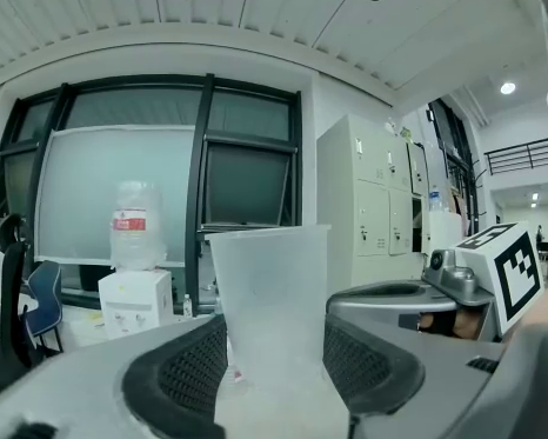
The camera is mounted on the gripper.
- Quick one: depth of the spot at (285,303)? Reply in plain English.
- Maybe 0.08 m.
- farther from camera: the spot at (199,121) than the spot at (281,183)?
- no
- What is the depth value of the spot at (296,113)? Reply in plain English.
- Looks like 1.75 m.
